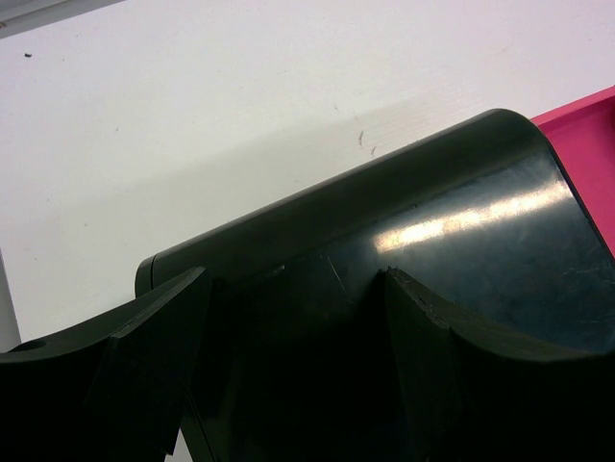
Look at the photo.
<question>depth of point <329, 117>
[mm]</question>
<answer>347 mm</answer>
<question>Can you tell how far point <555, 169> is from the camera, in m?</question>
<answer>0.155 m</answer>
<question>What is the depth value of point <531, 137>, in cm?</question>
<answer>15.9 cm</answer>
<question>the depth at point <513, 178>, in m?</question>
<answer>0.154 m</answer>
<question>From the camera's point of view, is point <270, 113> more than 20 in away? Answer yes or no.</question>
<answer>no</answer>
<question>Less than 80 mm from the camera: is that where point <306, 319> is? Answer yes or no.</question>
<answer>no</answer>
